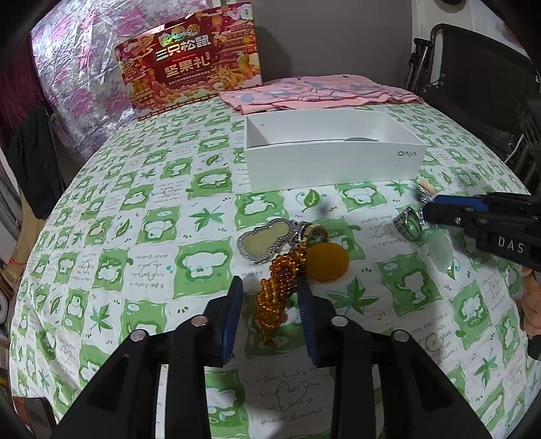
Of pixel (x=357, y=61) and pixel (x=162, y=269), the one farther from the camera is pixel (x=357, y=61).
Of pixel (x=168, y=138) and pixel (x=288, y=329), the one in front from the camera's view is pixel (x=288, y=329).
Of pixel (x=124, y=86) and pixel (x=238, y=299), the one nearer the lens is pixel (x=238, y=299).
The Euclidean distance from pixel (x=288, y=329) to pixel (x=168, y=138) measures 0.354 m.
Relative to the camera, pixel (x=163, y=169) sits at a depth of 0.237 m.
